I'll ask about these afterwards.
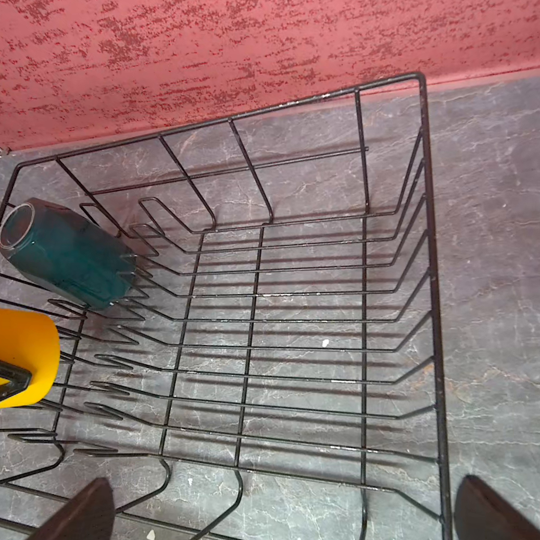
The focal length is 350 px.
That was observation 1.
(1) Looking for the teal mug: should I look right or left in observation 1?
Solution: Left
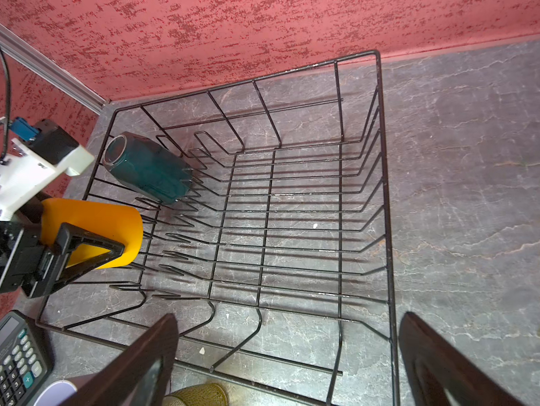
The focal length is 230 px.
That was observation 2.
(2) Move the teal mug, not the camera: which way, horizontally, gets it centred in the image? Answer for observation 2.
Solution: Right
